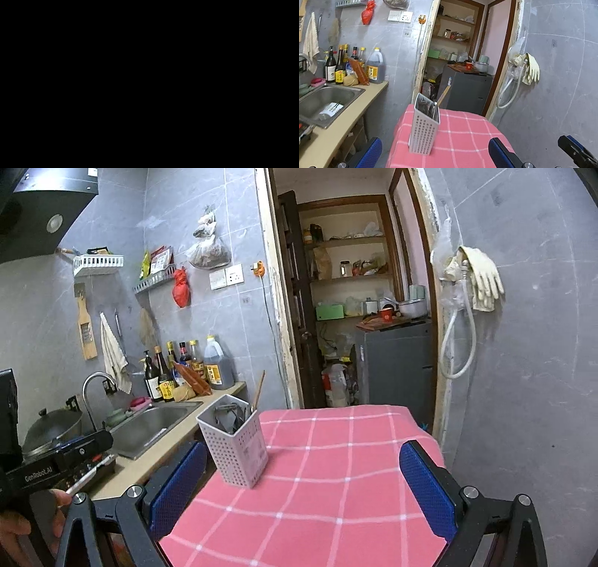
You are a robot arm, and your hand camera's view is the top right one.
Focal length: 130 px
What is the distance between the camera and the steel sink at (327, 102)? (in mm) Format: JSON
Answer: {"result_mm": 631}
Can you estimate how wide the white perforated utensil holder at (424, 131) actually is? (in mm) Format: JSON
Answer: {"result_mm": 72}
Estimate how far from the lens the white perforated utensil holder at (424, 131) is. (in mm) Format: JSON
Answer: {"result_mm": 353}
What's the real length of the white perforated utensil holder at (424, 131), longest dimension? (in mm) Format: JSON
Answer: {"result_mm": 185}
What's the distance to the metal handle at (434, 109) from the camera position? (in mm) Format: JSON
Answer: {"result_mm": 423}
